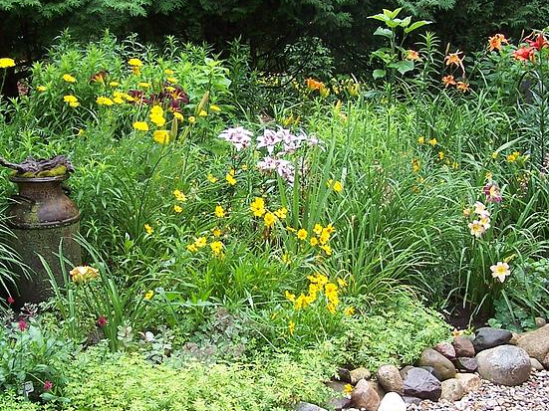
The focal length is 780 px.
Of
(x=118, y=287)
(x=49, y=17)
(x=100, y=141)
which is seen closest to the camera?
(x=118, y=287)

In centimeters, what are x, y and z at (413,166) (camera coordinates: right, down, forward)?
(76, -21, 431)

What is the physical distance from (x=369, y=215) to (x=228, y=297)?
0.99m

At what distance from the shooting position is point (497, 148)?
486cm

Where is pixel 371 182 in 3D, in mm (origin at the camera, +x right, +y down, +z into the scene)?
(507, -119, 4132)

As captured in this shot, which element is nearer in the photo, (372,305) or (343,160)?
(372,305)

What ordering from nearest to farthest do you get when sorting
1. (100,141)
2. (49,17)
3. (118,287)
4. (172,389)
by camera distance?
(172,389) → (118,287) → (100,141) → (49,17)

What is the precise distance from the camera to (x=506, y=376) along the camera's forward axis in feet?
11.2

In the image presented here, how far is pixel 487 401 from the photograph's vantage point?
323cm

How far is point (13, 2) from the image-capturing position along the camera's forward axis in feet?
19.6

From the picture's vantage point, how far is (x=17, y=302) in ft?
11.4

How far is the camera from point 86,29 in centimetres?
621

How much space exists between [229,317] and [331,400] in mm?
534

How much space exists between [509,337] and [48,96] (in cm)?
301

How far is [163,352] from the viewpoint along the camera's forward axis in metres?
3.05

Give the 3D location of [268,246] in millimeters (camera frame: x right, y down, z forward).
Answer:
(-28, 189, 3606)

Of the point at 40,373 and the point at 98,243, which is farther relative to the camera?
the point at 98,243

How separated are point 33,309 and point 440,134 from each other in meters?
2.81

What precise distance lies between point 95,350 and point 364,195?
5.72 feet

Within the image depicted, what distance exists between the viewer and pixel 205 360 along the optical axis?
3.02m

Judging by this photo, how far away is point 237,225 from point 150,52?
97.7 inches

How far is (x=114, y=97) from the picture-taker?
14.7ft

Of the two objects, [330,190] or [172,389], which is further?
[330,190]
